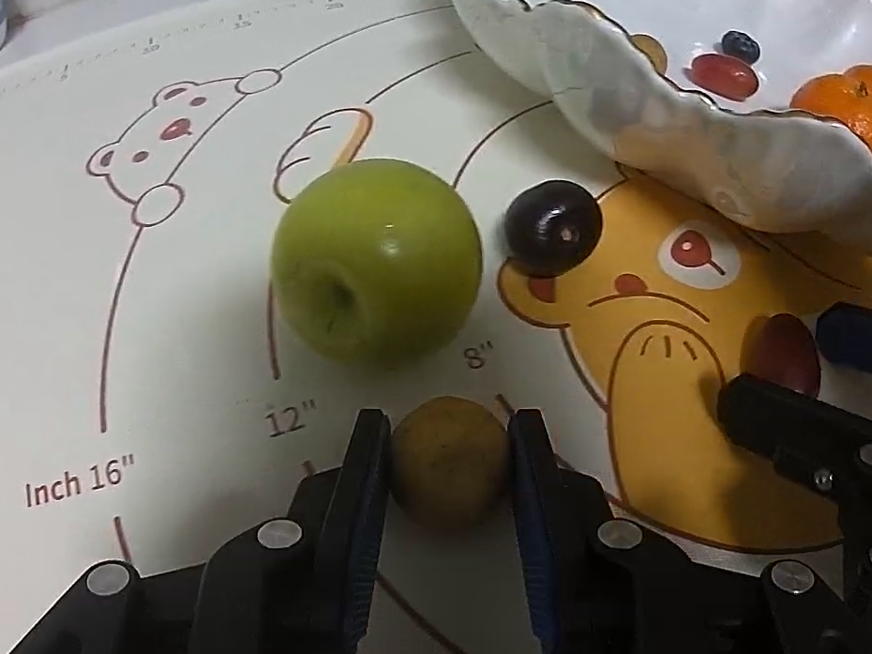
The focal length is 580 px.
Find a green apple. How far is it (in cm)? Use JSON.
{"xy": [376, 261], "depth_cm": 11.5}
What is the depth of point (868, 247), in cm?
14.5
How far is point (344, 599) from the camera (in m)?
0.068
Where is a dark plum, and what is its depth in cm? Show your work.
Position in the image: (550, 225)
Edge pixels: (506, 247), (600, 209)
Apparent size = √((600 - 506)² + (247 - 209)²) = 101 px
Real size ≈ 2.8 cm
Depth = focal length · real size / apparent size = 580 · 2.8 / 101 = 16.1 cm
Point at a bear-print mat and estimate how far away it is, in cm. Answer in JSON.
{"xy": [33, 299], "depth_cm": 14.9}
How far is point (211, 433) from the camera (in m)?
0.129
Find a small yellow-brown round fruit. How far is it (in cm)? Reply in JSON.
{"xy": [452, 464], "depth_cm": 10.4}
